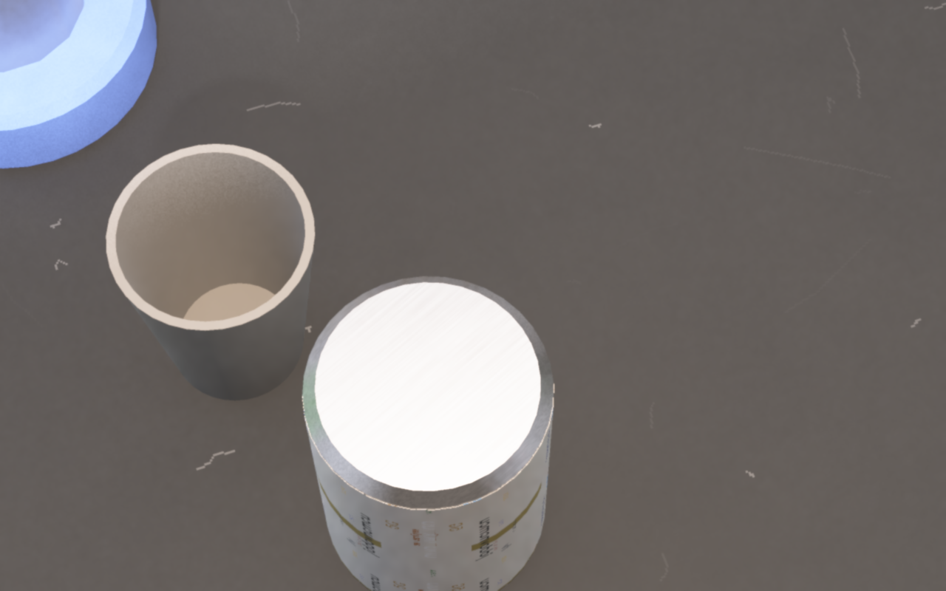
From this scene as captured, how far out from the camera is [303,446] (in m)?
0.721

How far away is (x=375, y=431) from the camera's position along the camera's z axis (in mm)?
605

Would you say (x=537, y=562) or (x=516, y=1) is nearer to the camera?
(x=537, y=562)

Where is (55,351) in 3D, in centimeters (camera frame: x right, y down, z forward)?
(-14.7, 2.0, 73.6)

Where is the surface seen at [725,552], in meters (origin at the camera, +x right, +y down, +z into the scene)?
(0.085, 0.086, 0.704)

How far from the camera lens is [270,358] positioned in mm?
697

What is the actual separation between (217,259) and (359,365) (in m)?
0.132

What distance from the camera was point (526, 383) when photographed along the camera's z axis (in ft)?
2.005

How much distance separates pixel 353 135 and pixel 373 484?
0.208m

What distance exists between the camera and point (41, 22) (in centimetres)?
73.0

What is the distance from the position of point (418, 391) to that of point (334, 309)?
13.8 centimetres

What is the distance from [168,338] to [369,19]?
18.1 centimetres

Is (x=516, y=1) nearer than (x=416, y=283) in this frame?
No

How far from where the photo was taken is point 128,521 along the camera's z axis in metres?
0.710

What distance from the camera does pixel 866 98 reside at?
0.778m

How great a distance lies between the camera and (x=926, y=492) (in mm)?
712
